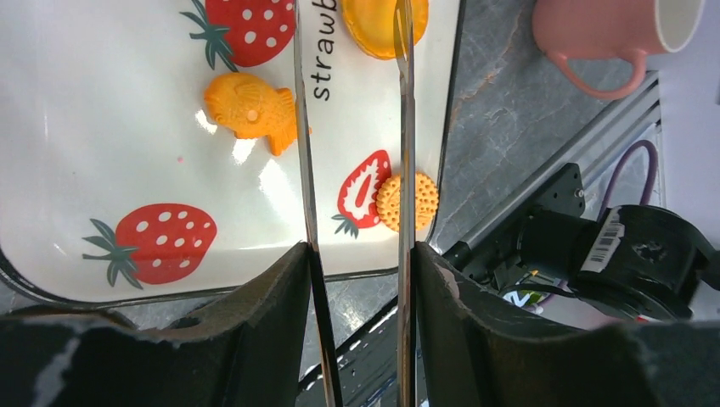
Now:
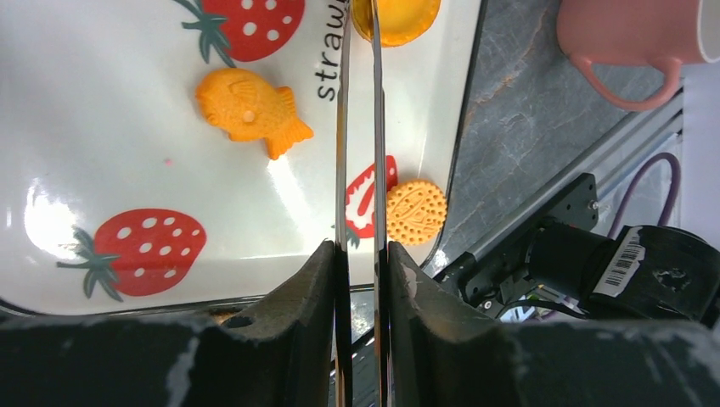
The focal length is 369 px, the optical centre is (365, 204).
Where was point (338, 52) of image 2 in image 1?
[331, 55]
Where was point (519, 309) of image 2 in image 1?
[514, 294]
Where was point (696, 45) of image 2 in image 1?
[657, 36]
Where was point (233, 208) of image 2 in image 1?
[241, 201]
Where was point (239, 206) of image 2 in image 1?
[245, 200]
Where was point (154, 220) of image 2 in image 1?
[169, 214]
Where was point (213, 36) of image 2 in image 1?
[217, 44]
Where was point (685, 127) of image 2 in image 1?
[663, 117]
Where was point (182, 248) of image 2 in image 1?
[194, 240]
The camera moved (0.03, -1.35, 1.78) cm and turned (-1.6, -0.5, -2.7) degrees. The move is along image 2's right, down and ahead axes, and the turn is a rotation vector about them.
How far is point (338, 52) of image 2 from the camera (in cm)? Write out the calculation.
Same point in image 1: (331, 55)
Lens distortion: small
Without the rotation = (331, 55) rotated by (1.6, 0.5, 2.7) degrees = (341, 42)
Shift in y = 42 − 52 = -10 px
Pixels from centre = 42 − 204 = -162 px
Depth = (focal length × move down − pixels from centre × move ahead) / shift = (369 × (-1.35) − (-162) × 1.78) / (-10) = (-498.15 − (-288.36)) / (-10) = -209.79 / (-10) = 21.0 cm
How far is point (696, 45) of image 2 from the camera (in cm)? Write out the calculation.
Same point in image 1: (657, 36)
Lens distortion: small
Without the rotation = (657, 36) rotated by (1.6, 0.5, 2.7) degrees = (674, 37)
Shift in x = 674 − 696 = -22 px
Pixels from centre = 674 − 365 = 309 px
Depth = (focal length × move right − pixels from centre × move ahead) / shift = (369 × 0.03 − 309 × 1.78) / (-22) = (11.07 − 550.02) / (-22) = -538.95 / (-22) = 24.5 cm
